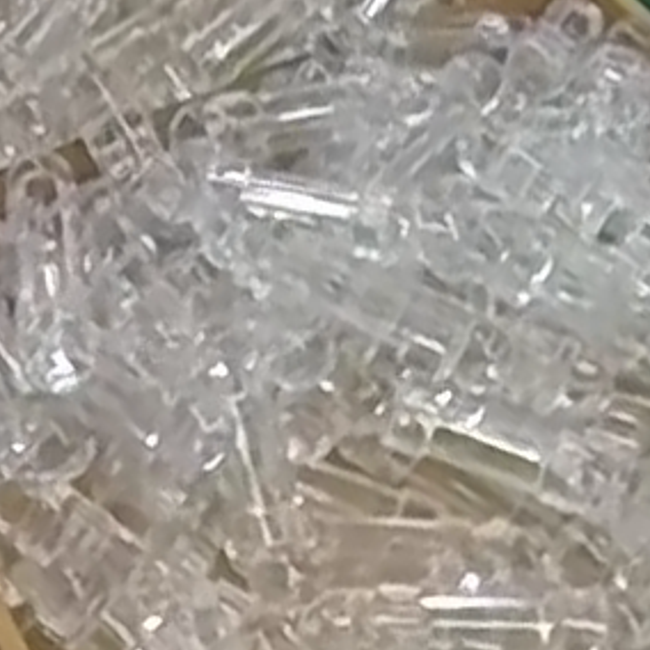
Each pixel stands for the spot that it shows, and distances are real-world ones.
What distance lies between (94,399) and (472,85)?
0.529 ft

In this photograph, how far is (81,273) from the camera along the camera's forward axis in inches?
18.19

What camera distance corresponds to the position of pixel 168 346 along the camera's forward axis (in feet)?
1.393

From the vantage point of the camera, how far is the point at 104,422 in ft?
1.426

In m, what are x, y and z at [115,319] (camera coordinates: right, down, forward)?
(-0.061, -0.002, 0.432)

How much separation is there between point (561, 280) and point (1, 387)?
0.567 ft

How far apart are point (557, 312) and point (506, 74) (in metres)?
0.083

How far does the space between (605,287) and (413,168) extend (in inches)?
2.79

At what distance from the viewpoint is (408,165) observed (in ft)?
1.582

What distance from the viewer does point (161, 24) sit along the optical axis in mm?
557

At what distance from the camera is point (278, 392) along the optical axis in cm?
44.8

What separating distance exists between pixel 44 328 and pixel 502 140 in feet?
0.502

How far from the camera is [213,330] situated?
436 millimetres

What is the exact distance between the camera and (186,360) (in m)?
0.427

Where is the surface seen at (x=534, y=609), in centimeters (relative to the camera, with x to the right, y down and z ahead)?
(5.7, 7.8, 41.3)

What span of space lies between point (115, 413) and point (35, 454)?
0.089 ft

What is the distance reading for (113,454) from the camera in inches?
16.90

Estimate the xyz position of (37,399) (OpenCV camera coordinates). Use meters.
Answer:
(-0.083, 0.022, 0.425)
